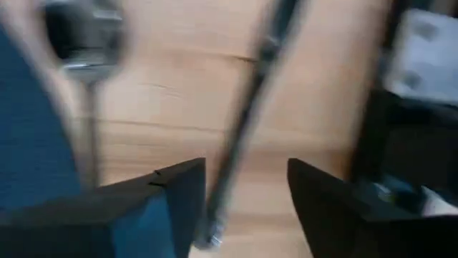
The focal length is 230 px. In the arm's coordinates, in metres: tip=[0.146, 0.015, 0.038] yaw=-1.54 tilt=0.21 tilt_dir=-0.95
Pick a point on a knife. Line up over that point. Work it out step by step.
Knife: at (243, 132)
Going straight down, the gripper lands at: (228, 137)
Offset right in the image ≈ 0.010 m
Offset up in the image ≈ 0.003 m
Image right, in the arm's axes = (cos(yaw), sin(yaw)) = (cos(-1.54), sin(-1.54)) = (0.031, -1.000)
Image up, in the arm's axes = (-sin(yaw), cos(yaw)) = (1.000, 0.031)
Move = offset right × image right + offset up × image up = 0.010 × (0.031, -1.000) + 0.003 × (1.000, 0.031) = (0.003, -0.010) m
Target = tip + move = (0.146, 0.015) + (0.003, -0.010) = (0.149, 0.005) m
Length of the move = √(0.003² + (-0.010)²) = 0.010 m
Lined up to begin with (within 0.02 m)? 0.010 < 0.02, so yes
